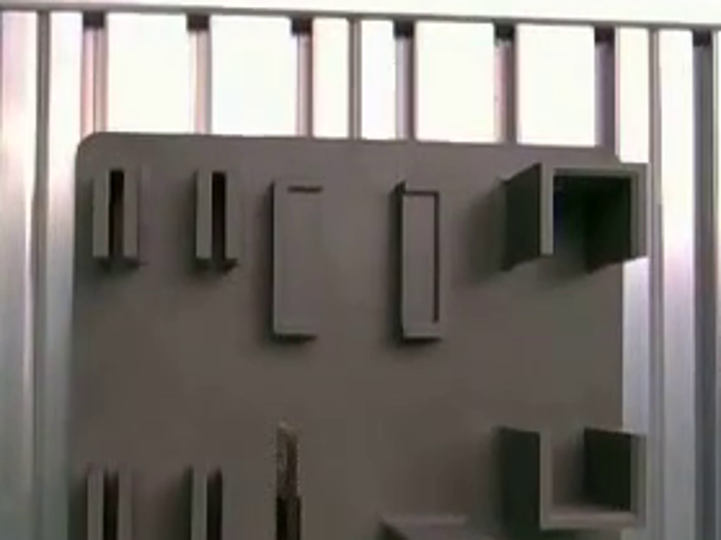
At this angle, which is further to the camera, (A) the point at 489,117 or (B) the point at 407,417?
(A) the point at 489,117

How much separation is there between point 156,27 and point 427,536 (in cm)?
21.2

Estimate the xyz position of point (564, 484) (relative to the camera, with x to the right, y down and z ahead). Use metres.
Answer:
(0.075, 0.080, 0.387)

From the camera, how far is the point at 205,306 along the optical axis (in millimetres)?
374

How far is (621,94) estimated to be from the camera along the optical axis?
0.420m

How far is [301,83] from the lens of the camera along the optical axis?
399mm

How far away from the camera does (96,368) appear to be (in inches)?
14.33

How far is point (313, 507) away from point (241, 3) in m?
0.192

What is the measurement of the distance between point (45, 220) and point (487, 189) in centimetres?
16.6

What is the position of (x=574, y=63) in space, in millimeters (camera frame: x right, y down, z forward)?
(82, -79, 417)

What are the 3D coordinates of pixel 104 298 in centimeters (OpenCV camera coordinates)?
(-9.4, 1.0, 36.8)

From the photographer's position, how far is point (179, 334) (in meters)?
0.371

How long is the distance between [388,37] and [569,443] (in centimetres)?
16.9

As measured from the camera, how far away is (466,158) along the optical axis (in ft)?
1.305

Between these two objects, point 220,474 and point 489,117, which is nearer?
point 220,474

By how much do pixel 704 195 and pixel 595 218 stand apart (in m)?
0.056

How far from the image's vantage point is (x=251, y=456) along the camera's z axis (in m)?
0.371

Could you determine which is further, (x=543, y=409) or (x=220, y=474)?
(x=543, y=409)

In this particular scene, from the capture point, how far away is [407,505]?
38.0 cm

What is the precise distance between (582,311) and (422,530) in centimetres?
10.5

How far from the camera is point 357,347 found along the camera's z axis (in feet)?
1.254
